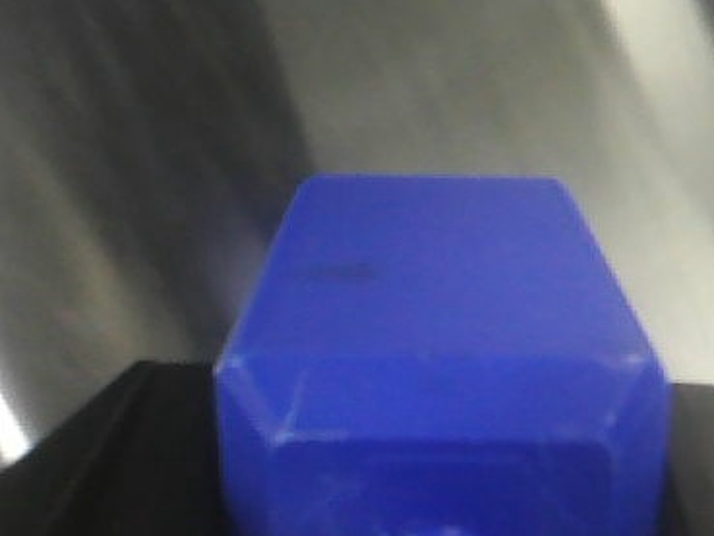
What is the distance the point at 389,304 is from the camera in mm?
100

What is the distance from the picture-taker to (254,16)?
20.3cm

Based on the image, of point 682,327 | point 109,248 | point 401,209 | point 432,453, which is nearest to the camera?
point 432,453

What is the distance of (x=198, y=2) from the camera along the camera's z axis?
20.1 centimetres

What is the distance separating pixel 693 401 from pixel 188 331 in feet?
0.40

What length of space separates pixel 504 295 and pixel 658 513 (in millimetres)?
26

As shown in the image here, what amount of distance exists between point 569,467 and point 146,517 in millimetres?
38

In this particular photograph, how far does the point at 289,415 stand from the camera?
8.7 centimetres

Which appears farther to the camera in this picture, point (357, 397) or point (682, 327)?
point (682, 327)

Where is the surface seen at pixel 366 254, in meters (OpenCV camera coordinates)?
(0.001, -0.002, 0.112)

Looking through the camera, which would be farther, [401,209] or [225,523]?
[401,209]

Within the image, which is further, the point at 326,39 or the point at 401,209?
the point at 326,39

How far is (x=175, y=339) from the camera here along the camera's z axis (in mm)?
199

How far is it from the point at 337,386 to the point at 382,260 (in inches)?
1.01

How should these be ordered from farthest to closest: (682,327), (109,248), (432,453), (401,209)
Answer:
(682,327), (109,248), (401,209), (432,453)

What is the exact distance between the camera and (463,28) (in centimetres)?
21.1

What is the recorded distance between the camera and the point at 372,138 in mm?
207

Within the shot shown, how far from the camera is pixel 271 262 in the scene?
110 millimetres

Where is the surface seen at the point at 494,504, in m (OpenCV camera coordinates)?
(0.013, 0.022, 0.088)

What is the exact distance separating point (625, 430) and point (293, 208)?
59 millimetres

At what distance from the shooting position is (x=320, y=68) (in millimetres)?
206

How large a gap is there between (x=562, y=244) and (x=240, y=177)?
0.10 m

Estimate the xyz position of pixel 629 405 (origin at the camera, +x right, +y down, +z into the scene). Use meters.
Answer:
(0.025, 0.012, 0.086)
